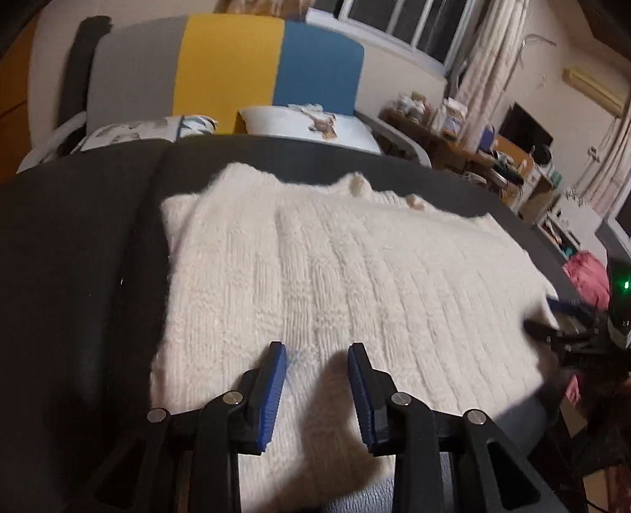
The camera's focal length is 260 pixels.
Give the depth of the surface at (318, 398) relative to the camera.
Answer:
The camera is 100 mm from the surface at (318, 398).
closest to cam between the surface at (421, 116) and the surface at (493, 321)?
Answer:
The closer one is the surface at (493, 321).
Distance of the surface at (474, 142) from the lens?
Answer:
1416 mm or so.
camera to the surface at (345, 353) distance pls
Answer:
It's roughly 117 mm from the lens.
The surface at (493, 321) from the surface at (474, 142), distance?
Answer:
I get 1800 mm.
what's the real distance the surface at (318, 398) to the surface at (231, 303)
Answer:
approx 59 mm
